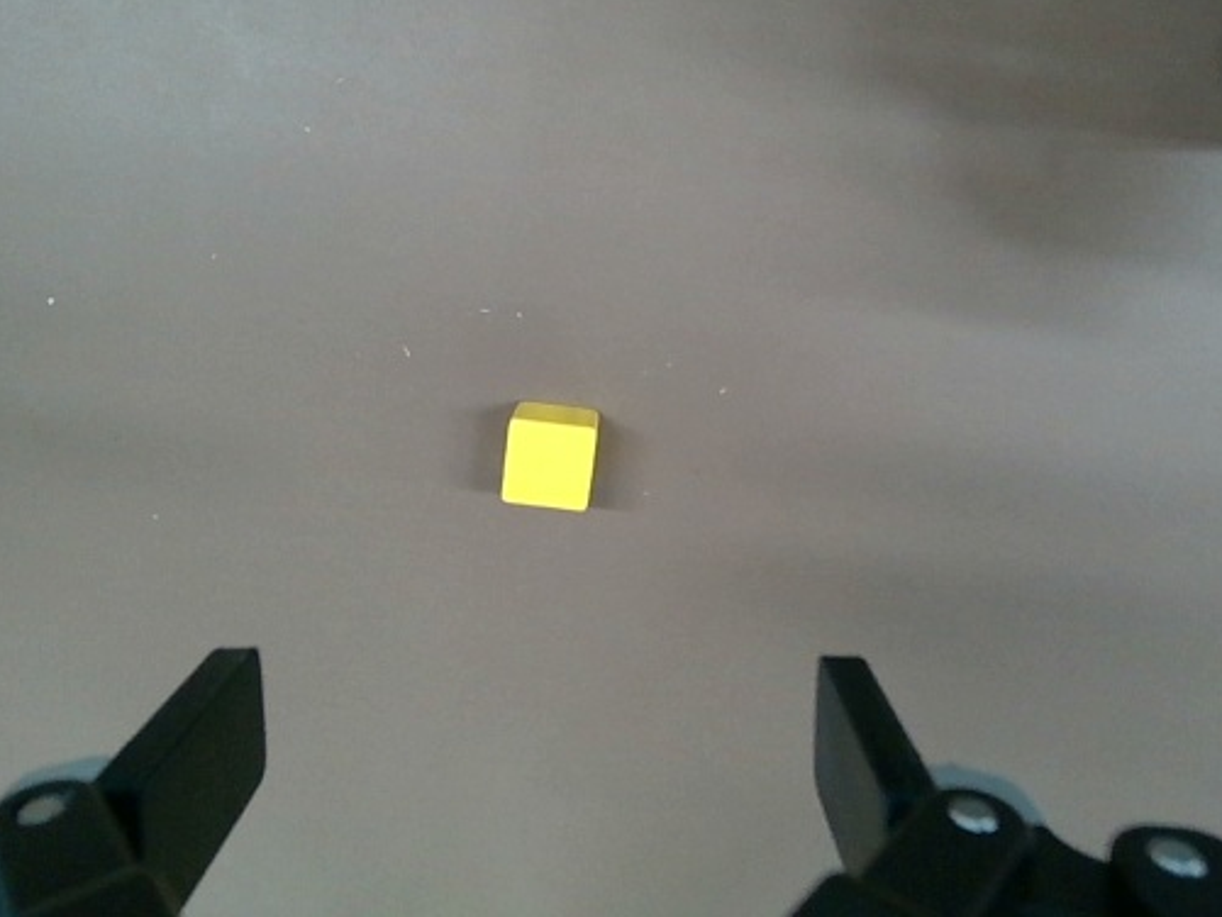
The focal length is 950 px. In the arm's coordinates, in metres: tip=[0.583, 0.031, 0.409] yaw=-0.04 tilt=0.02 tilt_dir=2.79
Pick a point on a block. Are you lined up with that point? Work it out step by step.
Block: at (547, 471)
Going straight down, the gripper lands at: (601, 359)
Offset right in the image ≈ -0.030 m
Offset up in the image ≈ -0.057 m
Image right, in the arm's axes = (cos(yaw), sin(yaw)) = (cos(-0.04), sin(-0.04)) = (0.999, -0.040)
Image up, in the arm's axes = (-sin(yaw), cos(yaw)) = (0.040, 0.999)
Move = offset right × image right + offset up × image up = -0.030 × (0.999, -0.040) + (-0.057) × (0.040, 0.999) = (-0.032, -0.056) m
Goal = tip + move = (0.583, 0.031) + (-0.032, -0.056) = (0.551, -0.025) m
Length of the move = √((-0.032)² + (-0.056)²) = 0.064 m
Lined up (within 0.02 m)? 0.064 ≥ 0.02, so no
